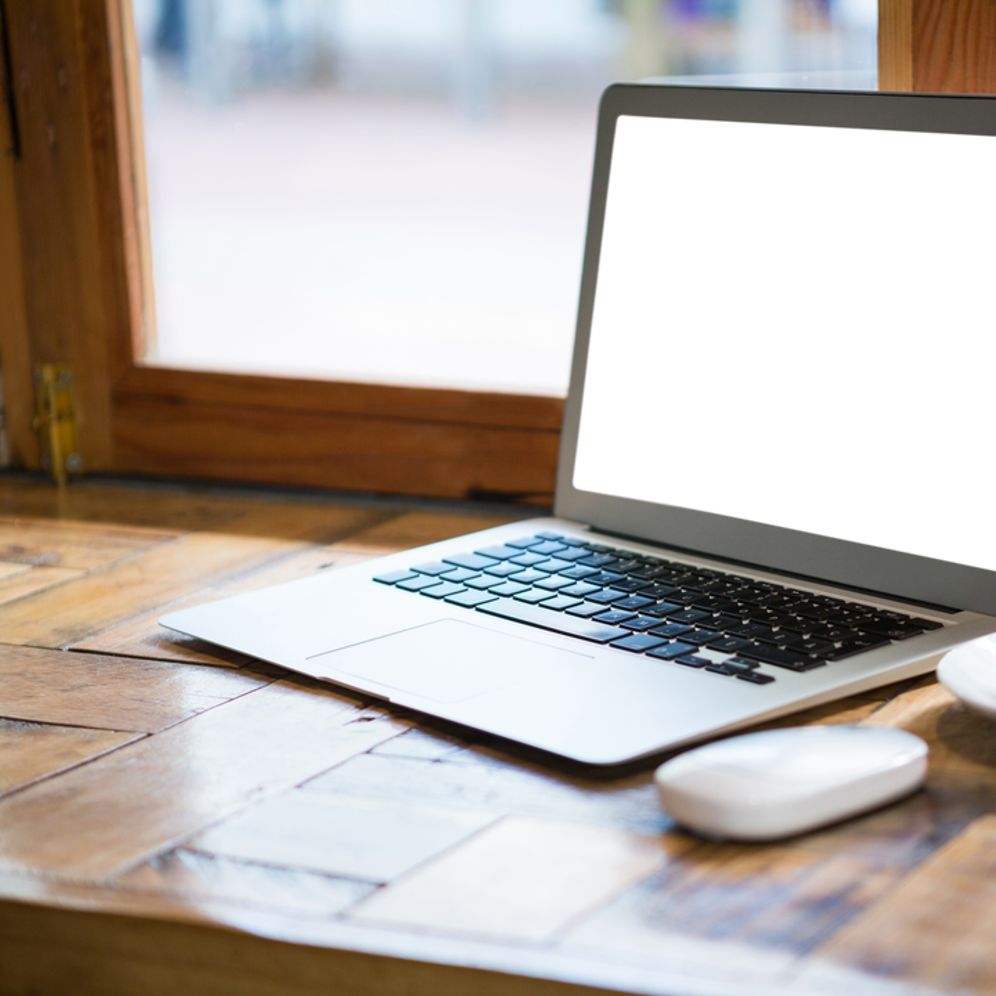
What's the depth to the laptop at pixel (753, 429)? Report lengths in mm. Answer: Roughly 1067 millimeters from the viewpoint.
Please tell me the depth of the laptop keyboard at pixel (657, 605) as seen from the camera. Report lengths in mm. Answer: Somewhere near 1014 millimeters.
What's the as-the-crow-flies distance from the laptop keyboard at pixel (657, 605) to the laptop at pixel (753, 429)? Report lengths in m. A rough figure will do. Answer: They're about 0.10 meters apart.
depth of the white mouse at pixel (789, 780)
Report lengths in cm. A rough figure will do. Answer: 80 centimeters from the camera.
